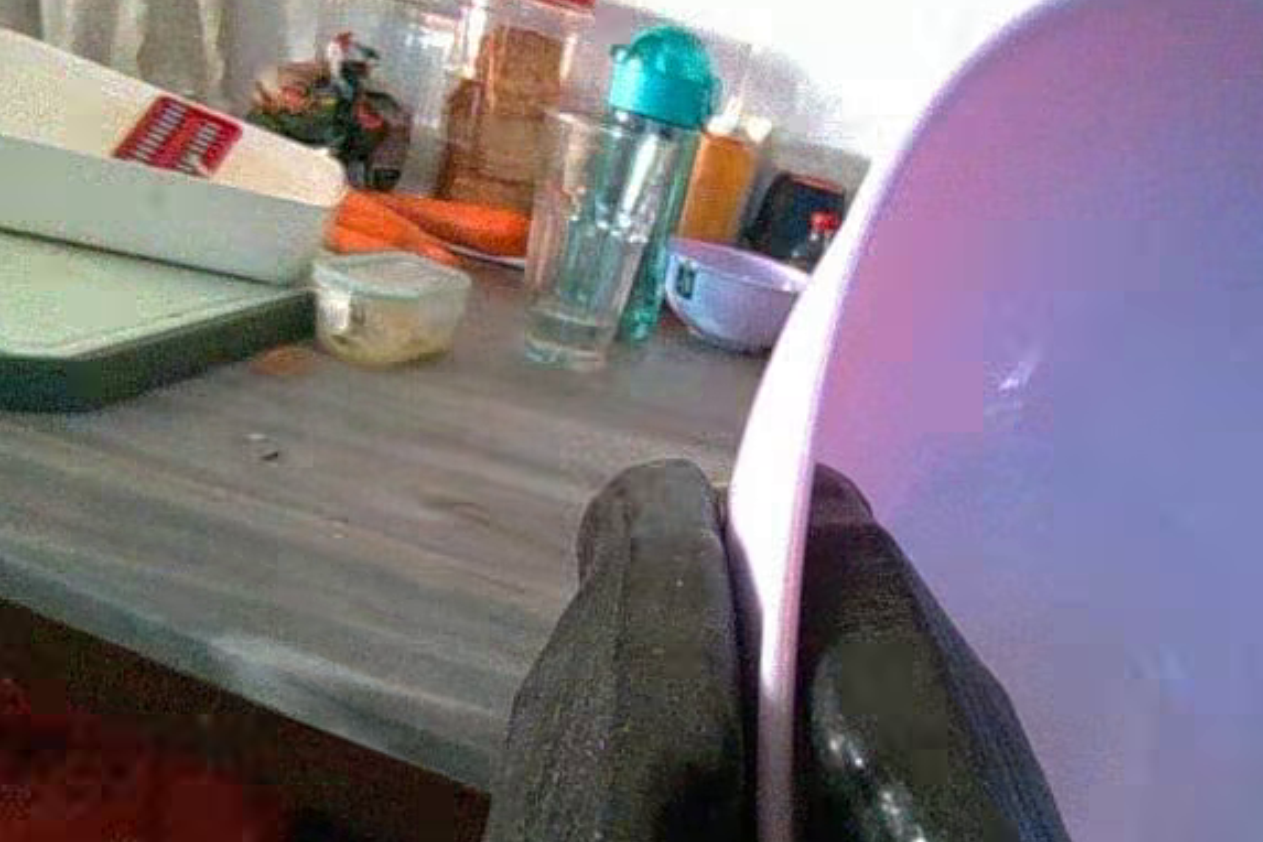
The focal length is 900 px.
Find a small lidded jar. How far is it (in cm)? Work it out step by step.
Pixel: (391, 305)
Edges: (313, 306), (462, 310)
Apparent size = √((462 - 313)² + (310 - 306)²) = 149 px
Physical size ≈ 7.9 cm
Distance = focal length · physical size / apparent size = 900 · 7.9 / 149 = 47.7 cm
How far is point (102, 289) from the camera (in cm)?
42.5
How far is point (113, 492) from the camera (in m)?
0.30
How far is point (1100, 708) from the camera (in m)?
0.14
